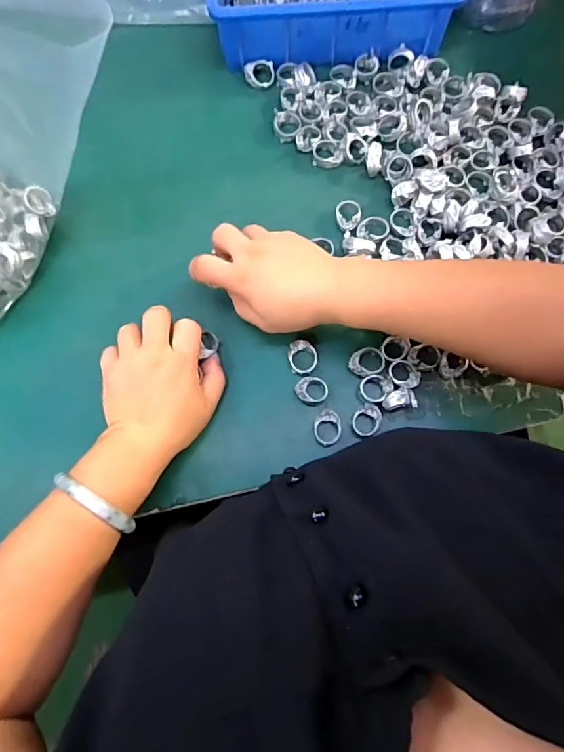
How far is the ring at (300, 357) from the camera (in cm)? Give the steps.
Edges: (302, 339), (302, 376)
True size ≈ 3.2 cm
Size in the image = 376 - 339 = 37 px
Focal length ≈ 480 px
Distance = focal length × true size / size in the image = 480 × 3.2 / 37 = 41.5 cm
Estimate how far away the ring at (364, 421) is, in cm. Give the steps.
Edges: (366, 403), (366, 437)
True size ≈ 2.9 cm
Size in the image = 437 - 403 = 34 px
Distance = focal length × true size / size in the image = 480 × 2.9 / 34 = 40.9 cm
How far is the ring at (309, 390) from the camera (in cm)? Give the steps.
Edges: (294, 389), (328, 389)
True size ≈ 3.0 cm
Size in the image = 328 - 294 = 34 px
Distance = focal length × true size / size in the image = 480 × 3.0 / 34 = 42.4 cm
